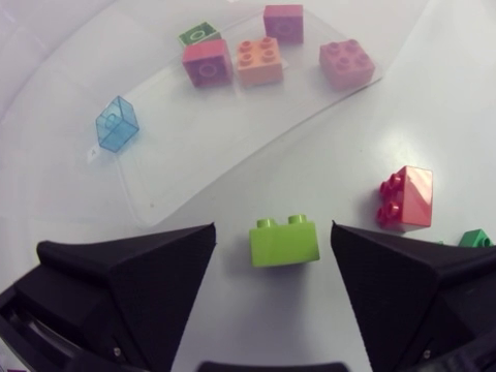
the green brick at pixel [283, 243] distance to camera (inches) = 4.1
